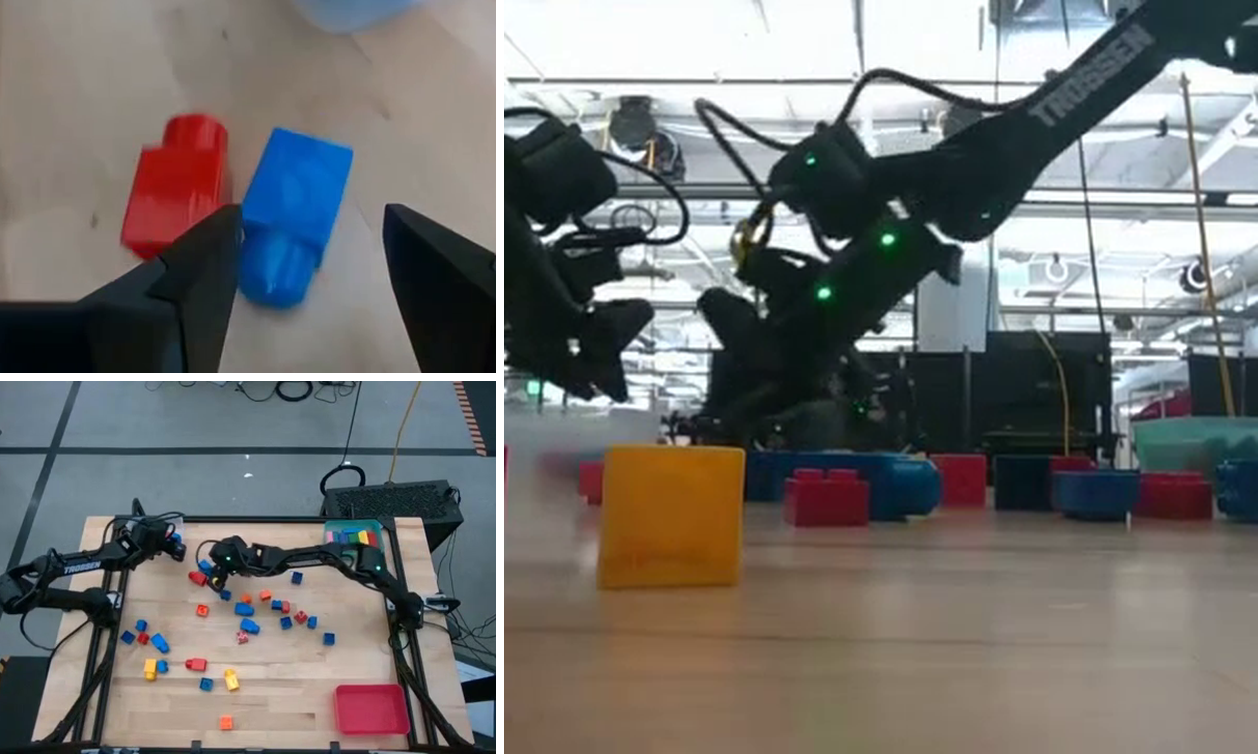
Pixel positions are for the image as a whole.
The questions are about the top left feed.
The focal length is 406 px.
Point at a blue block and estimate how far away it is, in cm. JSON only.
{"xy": [298, 204], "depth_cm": 13.7}
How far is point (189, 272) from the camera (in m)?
0.07
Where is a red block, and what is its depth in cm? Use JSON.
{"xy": [173, 184], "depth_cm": 14.4}
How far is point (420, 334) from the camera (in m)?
0.08
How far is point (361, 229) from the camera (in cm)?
16.3
